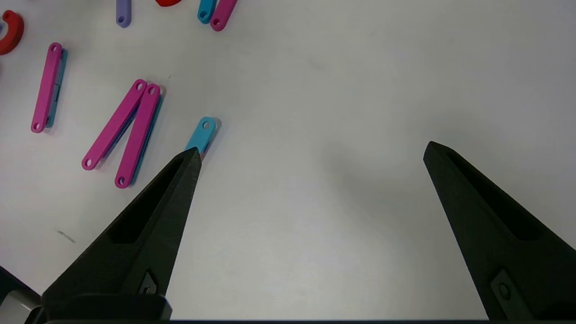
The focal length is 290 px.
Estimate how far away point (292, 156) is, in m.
0.306
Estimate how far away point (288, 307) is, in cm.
27.7
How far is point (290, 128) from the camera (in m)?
0.313
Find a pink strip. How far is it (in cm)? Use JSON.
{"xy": [55, 48], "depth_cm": 40.7}
